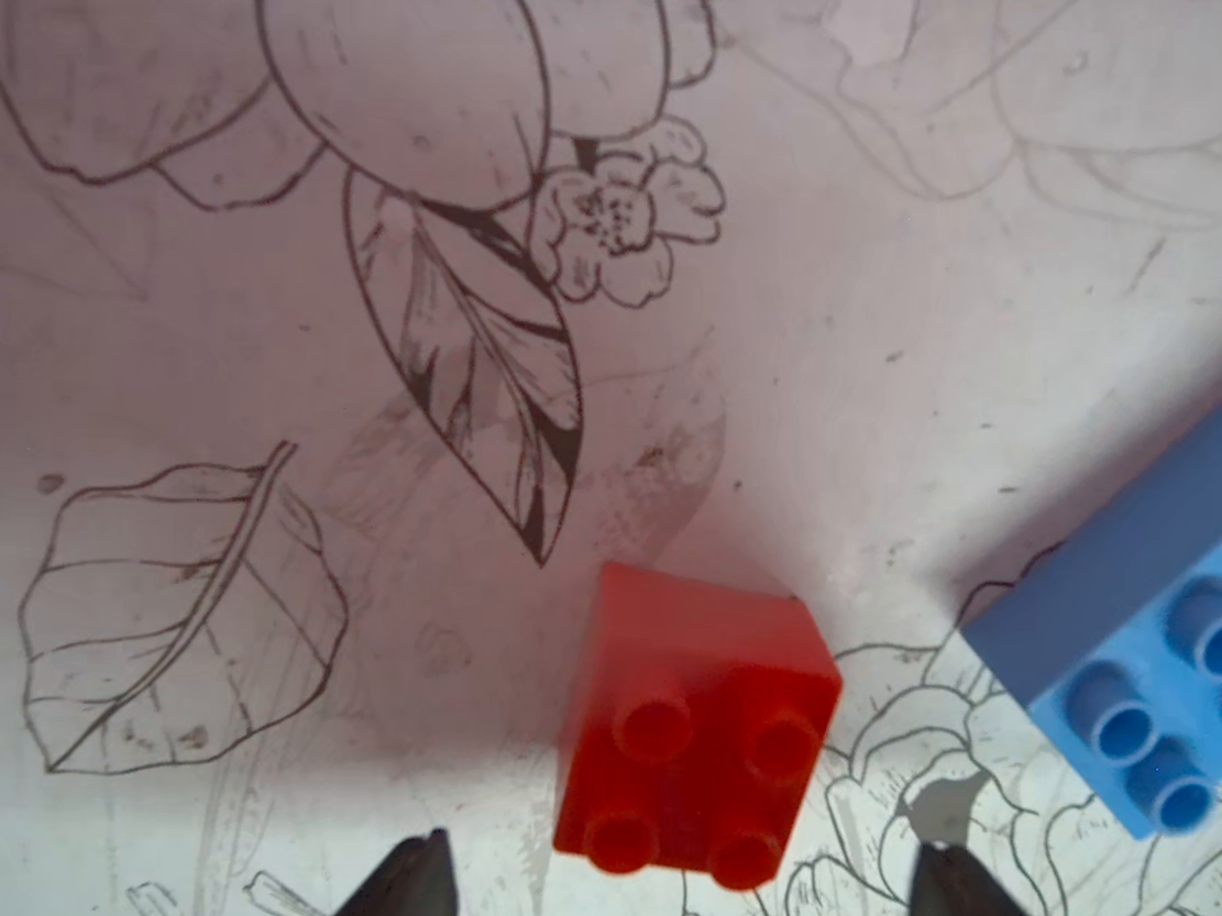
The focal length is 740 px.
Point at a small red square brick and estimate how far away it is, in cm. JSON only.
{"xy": [698, 731], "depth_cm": 9.0}
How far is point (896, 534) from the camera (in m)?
0.110
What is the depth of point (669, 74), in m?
0.089
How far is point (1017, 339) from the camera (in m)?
0.103
